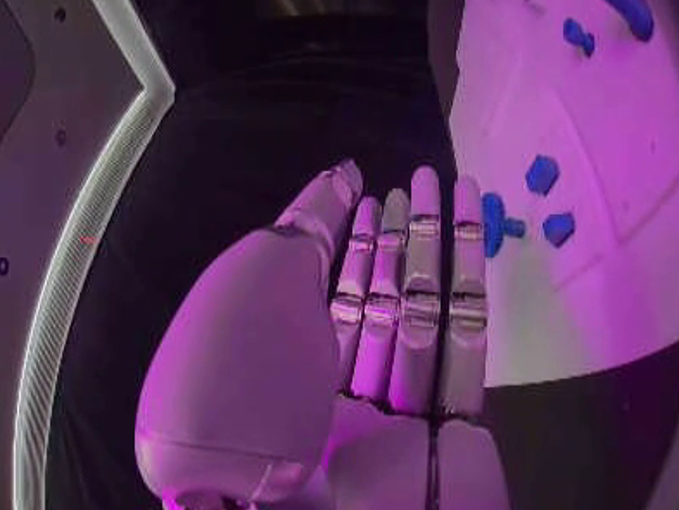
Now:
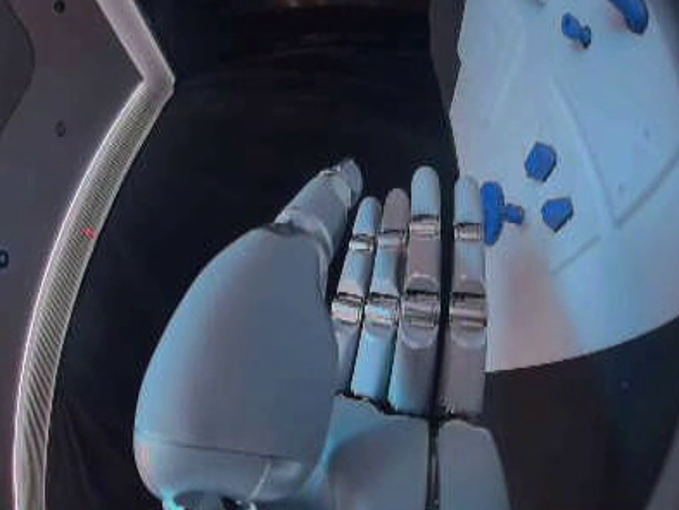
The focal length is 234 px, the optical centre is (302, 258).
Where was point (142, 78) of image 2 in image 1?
[143, 87]
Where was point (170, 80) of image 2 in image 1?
[170, 89]
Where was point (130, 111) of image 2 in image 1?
[131, 120]
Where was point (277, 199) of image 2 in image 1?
[276, 209]
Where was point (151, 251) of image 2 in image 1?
[151, 260]
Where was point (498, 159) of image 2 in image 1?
[498, 171]
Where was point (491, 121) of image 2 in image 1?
[491, 131]
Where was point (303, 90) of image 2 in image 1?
[302, 99]
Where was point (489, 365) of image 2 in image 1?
[489, 378]
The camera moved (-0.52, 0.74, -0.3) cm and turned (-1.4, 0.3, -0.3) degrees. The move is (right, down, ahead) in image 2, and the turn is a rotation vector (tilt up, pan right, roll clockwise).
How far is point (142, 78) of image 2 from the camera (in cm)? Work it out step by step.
In image 1: (143, 87)
Lens distortion: too large to triangulate
Depth ~ 127.6 cm
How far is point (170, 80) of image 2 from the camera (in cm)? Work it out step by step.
In image 1: (170, 89)
Lens distortion: too large to triangulate
Depth ~ 147.4 cm
